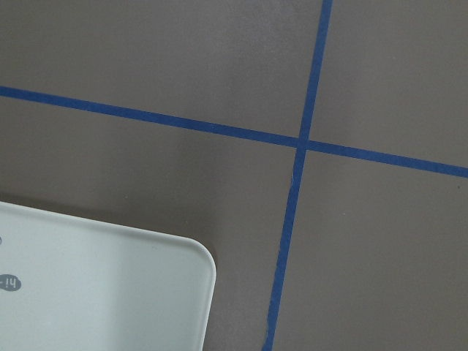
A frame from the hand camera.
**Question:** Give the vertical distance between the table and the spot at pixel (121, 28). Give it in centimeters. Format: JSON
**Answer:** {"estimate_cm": 0.0}

